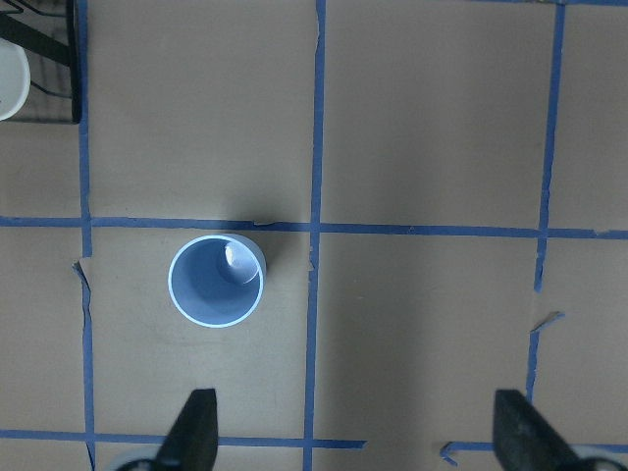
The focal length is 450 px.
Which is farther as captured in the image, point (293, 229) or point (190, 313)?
point (293, 229)

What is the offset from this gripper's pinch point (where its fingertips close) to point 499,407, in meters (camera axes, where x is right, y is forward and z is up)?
(0.044, -0.020, 0.005)

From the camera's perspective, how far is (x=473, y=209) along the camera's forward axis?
479 mm

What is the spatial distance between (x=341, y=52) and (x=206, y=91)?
144mm

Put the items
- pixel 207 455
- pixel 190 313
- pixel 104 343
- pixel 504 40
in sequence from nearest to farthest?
pixel 207 455
pixel 190 313
pixel 504 40
pixel 104 343

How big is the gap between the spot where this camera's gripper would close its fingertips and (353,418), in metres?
0.370

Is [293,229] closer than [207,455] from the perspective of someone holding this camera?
No

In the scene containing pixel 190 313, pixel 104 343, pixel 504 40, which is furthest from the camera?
pixel 104 343

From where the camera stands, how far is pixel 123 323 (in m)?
0.491

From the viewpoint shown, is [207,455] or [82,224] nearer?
[207,455]

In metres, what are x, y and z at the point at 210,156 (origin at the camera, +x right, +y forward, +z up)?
(-0.110, 0.474, 0.084)

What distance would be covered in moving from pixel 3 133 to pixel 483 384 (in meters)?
0.574

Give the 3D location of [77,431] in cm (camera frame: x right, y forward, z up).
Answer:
(-26.5, 50.2, -21.5)

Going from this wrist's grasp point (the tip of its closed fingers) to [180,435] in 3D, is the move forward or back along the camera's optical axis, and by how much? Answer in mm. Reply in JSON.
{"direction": "back", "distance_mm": 43}

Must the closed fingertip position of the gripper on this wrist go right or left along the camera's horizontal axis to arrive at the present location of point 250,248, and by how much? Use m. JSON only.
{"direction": "left", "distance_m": 0.073}

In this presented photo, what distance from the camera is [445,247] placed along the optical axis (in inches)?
19.01

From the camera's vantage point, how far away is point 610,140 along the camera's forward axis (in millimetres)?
472

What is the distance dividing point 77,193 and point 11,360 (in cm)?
19.9

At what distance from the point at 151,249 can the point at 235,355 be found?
0.475 feet

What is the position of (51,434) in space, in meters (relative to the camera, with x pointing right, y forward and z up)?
(-0.294, 0.503, -0.219)

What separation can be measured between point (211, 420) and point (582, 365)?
486 millimetres

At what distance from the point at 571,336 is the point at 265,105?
409 mm

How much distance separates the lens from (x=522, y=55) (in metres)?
0.464

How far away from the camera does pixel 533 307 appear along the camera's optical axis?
489 millimetres

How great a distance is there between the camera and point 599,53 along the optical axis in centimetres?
46.3

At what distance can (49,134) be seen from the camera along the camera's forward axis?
0.471 meters

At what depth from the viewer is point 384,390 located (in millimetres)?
497
